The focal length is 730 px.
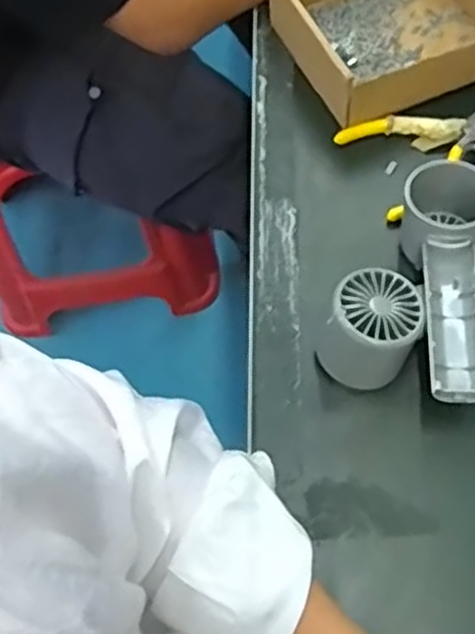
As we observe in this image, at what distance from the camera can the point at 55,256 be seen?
1481 mm

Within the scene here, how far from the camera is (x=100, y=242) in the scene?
1.48 metres

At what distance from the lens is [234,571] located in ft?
1.13

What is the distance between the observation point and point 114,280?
50.44 inches

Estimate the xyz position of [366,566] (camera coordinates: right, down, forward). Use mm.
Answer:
(72, 138, 402)

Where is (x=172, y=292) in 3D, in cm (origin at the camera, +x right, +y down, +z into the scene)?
(-11.5, -4.5, 133.2)

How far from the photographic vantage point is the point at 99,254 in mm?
1486

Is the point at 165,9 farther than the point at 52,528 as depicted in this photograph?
Yes

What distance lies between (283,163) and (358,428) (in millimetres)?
212

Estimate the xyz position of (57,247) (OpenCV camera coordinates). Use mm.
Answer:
(-352, -139, 1478)

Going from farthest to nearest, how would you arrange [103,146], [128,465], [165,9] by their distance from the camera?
1. [103,146]
2. [165,9]
3. [128,465]

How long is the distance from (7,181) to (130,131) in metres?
0.42

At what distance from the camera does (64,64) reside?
75.8cm

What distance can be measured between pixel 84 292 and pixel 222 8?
745 millimetres

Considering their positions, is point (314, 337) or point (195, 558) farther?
point (314, 337)

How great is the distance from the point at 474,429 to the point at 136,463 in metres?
0.21

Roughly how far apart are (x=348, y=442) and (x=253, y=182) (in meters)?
0.20

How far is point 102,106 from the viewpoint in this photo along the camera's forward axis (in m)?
0.78

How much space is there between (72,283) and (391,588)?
96.3cm

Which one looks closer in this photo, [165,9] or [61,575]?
[61,575]

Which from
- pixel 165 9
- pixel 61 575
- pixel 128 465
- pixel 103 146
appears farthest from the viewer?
pixel 103 146

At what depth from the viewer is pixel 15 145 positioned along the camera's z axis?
87.1 centimetres

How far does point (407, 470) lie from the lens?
0.42 m
